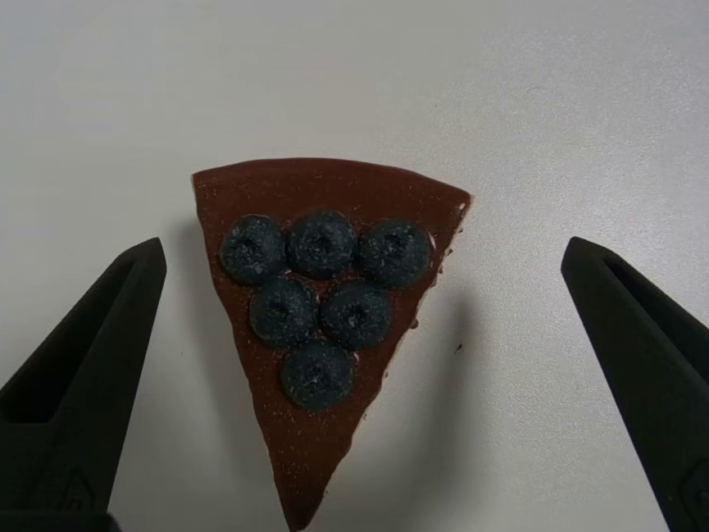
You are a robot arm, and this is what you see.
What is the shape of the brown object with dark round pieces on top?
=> It is a triangular wedge with a slightly curved top edge.
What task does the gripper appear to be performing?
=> The open gripper appears to be positioned to pick up the item lying on the pale surface.
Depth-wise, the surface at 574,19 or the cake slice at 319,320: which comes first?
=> cake slice at 319,320
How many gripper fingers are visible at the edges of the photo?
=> Two gripper fingers.
